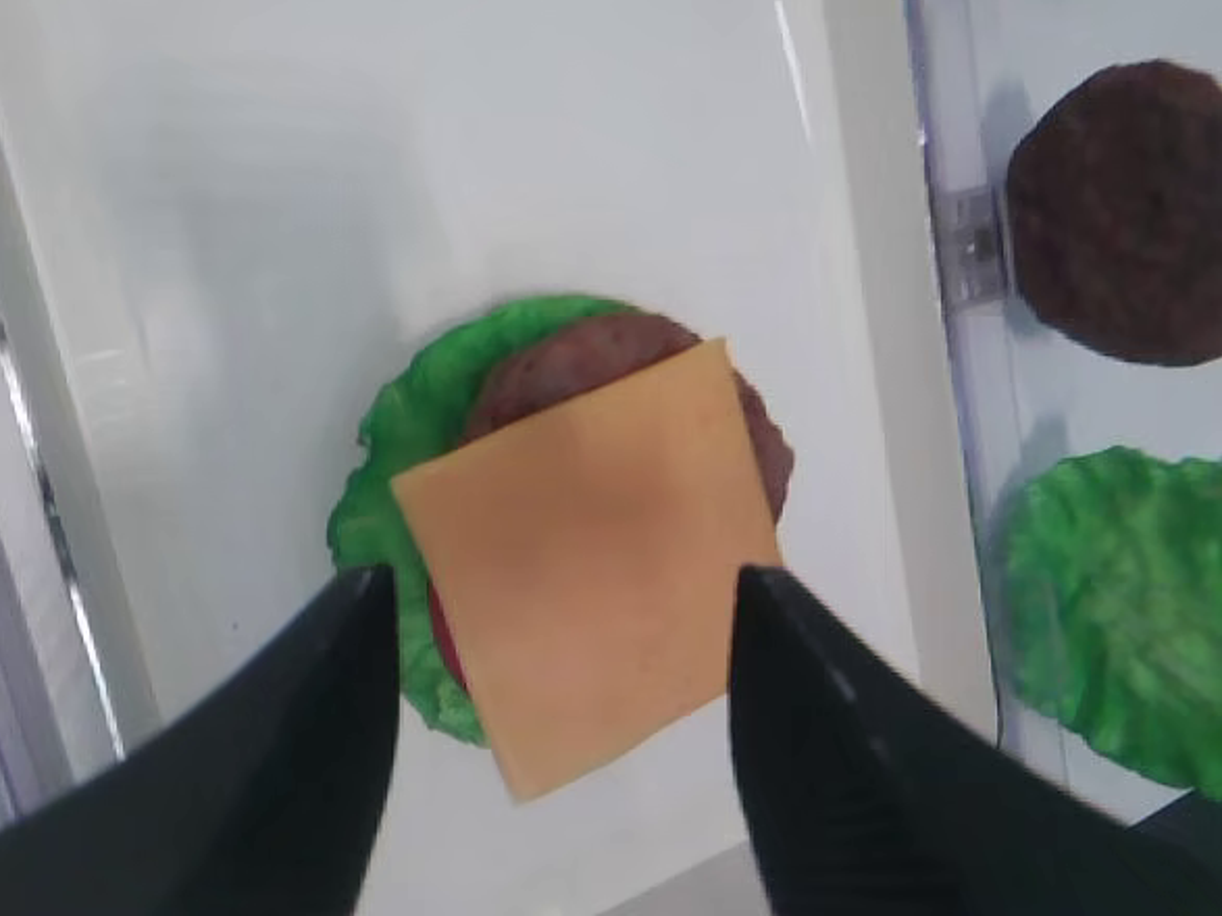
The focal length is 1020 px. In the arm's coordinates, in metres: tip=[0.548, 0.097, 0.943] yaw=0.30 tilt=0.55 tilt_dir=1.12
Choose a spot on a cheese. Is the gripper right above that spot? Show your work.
Cheese: at (590, 561)
Going straight down, the gripper lands at: (340, 494)
Gap right in the picture ≈ 0.047 m
Gap up in the picture ≈ -0.014 m
Picture right, in the arm's axes = (cos(yaw), sin(yaw)) = (cos(0.30), sin(0.30)) = (0.955, 0.296)
Picture up, in the arm's axes = (-sin(yaw), cos(yaw)) = (-0.296, 0.955)
Move = gap right × picture right + gap up × picture up = 0.047 × (0.955, 0.296) + (-0.014) × (-0.296, 0.955) = (0.049, 0.001) m
New position = tip + move = (0.548, 0.097) + (0.049, 0.001) = (0.597, 0.098) m
Distance to move = √(0.049² + 0.001²) = 0.049 m
Lined up (within 0.02 m)? 0.049 ≥ 0.02, so no
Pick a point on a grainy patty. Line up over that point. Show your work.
Grainy patty: at (611, 367)
Going straight down, the gripper lands at: (340, 494)
Gap right in the picture ≈ 0.058 m
Gap up in the picture ≈ 0.030 m
Picture right, in the arm's axes = (cos(yaw), sin(yaw)) = (cos(0.30), sin(0.30)) = (0.955, 0.296)
Picture up, in the arm's axes = (-sin(yaw), cos(yaw)) = (-0.296, 0.955)
Move = gap right × picture right + gap up × picture up = 0.058 × (0.955, 0.296) + 0.030 × (-0.296, 0.955) = (0.047, 0.046) m
New position = tip + move = (0.548, 0.097) + (0.047, 0.046) = (0.595, 0.143) m
Distance to move = √(0.047² + 0.046²) = 0.066 m
Lined up before moving (within 0.02 m)? 0.066 ≥ 0.02, so no
